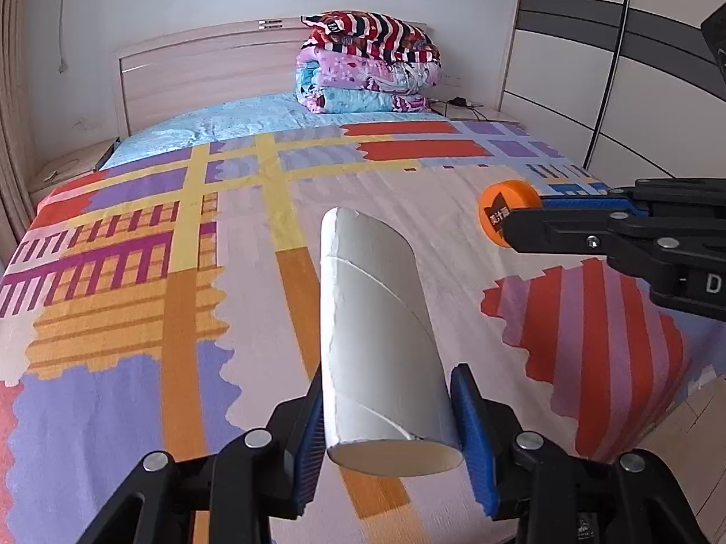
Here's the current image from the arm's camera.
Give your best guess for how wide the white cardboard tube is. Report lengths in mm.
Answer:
~36 millimeters.
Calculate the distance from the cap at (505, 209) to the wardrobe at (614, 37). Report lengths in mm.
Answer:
~2041 millimeters.
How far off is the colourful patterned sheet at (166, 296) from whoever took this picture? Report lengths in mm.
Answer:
~214 millimeters.
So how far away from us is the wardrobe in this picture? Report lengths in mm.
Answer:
~1244 millimeters.
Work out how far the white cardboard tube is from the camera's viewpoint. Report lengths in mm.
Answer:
~103 millimeters.
